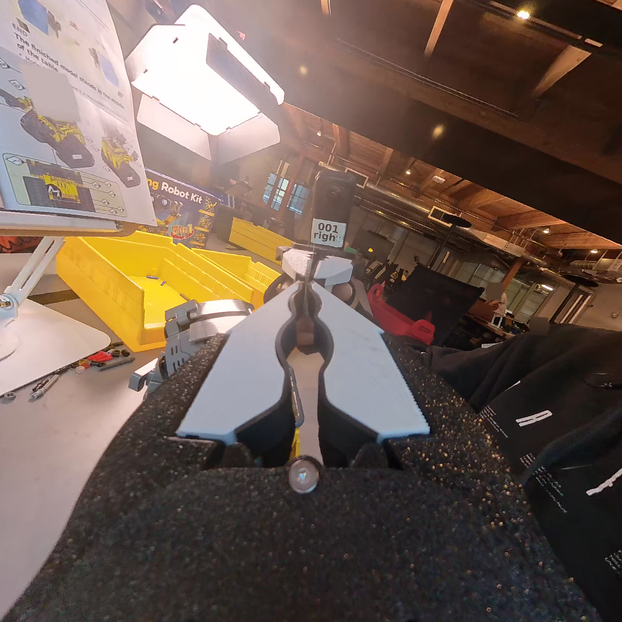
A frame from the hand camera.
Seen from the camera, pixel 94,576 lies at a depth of 1.6 inches.
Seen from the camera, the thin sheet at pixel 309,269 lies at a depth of 7.3 inches.
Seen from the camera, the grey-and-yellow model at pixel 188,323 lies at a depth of 7.6 inches.
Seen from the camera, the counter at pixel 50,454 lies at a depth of 8.6 inches.
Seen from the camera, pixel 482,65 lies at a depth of 115.0 inches.
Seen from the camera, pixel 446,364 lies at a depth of 16.5 inches.
